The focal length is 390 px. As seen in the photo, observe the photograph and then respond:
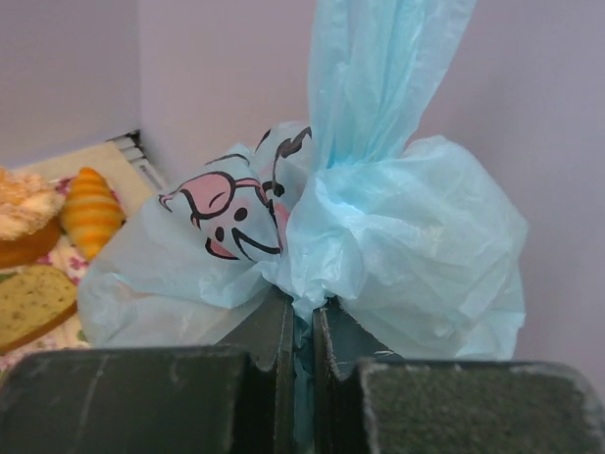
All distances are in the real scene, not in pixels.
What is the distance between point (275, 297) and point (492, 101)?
0.22 m

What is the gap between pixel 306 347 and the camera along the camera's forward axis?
0.10m

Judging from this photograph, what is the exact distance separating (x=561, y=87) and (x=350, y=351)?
23.4 cm

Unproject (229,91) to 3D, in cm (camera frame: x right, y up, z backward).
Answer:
(-8.8, 16.4, -47.1)

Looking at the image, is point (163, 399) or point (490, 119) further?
point (490, 119)

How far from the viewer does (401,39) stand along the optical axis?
111mm

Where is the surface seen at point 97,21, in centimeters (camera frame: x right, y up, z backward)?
(-28.0, 28.1, -52.9)

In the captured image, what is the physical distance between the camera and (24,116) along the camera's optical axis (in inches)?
21.83

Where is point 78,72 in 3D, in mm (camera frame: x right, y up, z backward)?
(-325, 225, -563)

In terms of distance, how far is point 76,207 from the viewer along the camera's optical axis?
0.53m

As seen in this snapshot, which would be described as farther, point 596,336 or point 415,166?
point 596,336

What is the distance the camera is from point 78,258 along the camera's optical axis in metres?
0.54

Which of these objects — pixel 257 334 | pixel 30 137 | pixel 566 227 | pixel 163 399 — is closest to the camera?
pixel 163 399

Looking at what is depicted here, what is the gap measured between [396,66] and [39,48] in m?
0.57

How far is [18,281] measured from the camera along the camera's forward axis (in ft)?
1.56

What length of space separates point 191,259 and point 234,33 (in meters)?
0.37

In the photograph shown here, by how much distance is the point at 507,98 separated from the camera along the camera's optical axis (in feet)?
0.81

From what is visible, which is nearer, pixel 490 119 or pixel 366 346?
pixel 366 346

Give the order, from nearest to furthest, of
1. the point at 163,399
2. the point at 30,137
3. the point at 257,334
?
1. the point at 163,399
2. the point at 257,334
3. the point at 30,137

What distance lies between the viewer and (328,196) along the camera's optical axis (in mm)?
114

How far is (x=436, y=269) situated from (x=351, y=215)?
33mm

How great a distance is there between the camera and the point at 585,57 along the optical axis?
0.21 metres

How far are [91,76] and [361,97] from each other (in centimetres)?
60.6
